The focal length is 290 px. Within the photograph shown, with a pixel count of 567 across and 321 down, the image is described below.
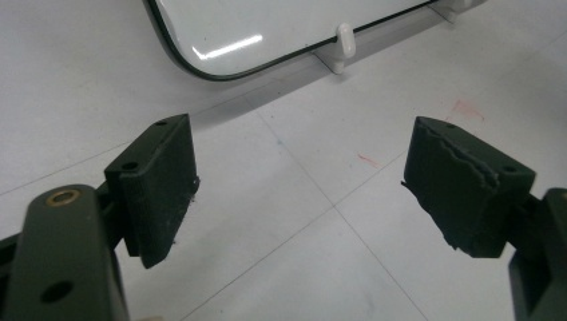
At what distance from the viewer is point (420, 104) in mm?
224

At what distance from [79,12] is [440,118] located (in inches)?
10.64

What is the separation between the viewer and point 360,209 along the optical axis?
0.549 feet

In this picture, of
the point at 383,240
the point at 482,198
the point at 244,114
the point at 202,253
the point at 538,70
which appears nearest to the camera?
the point at 482,198

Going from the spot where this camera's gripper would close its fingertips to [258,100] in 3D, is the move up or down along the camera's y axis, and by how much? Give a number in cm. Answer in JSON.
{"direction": "up", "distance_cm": 3.5}

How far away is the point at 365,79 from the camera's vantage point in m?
0.22

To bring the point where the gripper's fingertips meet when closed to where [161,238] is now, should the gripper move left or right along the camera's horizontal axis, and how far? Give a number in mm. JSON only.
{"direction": "left", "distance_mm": 38}

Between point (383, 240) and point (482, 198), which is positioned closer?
point (482, 198)

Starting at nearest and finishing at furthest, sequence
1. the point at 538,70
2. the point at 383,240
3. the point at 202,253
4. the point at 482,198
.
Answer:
the point at 482,198
the point at 202,253
the point at 383,240
the point at 538,70

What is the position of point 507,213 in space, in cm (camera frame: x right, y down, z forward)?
(5.6, 1.3, 7.2)

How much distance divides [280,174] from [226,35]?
0.264ft

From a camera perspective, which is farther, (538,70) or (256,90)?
(538,70)

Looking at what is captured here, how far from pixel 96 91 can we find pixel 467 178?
190mm

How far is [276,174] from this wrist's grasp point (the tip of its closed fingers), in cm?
6.1

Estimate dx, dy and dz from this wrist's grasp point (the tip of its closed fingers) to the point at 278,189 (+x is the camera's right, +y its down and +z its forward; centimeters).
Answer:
(-0.7, 2.1, 5.5)

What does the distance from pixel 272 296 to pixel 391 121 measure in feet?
0.47

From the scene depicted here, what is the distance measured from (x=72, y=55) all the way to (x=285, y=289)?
18.7cm

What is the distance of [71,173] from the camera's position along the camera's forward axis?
0.472 feet

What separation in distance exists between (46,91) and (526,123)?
1.138ft

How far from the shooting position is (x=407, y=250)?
0.16 m

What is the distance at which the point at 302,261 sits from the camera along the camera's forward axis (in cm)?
14.5

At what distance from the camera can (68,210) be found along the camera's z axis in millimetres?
64

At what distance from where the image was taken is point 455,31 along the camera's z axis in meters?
0.29

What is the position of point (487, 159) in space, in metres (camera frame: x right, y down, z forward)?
(0.052, 0.000, 0.074)

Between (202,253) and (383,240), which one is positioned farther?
(383,240)

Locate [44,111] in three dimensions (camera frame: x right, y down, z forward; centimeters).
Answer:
(-13.0, -2.7, 15.7)

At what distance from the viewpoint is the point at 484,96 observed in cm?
24.7
